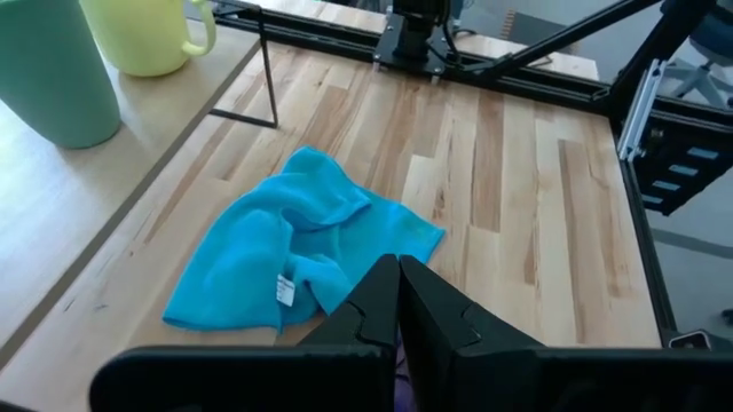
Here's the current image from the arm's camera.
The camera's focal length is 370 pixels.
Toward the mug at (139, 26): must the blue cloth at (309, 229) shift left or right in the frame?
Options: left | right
left
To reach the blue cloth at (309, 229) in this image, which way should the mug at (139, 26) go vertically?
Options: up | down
down
